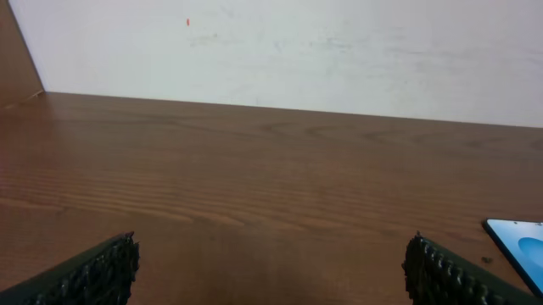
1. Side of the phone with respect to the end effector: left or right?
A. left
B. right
B.
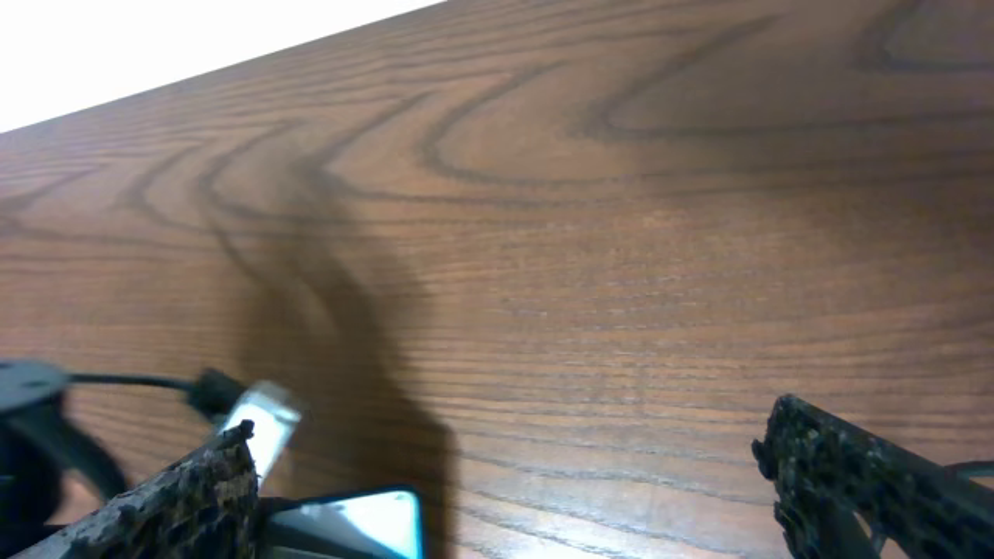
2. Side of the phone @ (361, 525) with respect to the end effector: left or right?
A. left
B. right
A.
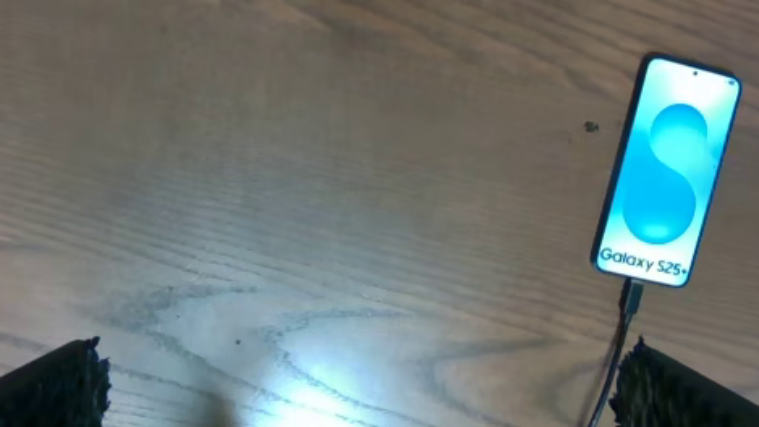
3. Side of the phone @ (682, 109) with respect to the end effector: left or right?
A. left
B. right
B.
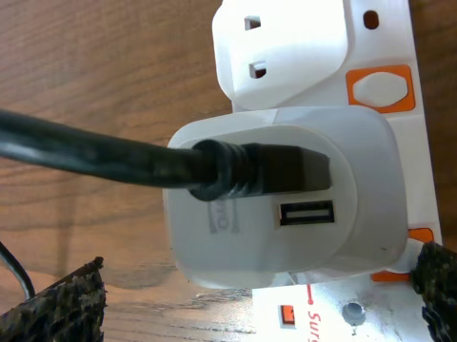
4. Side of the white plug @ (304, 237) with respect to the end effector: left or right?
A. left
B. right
B.
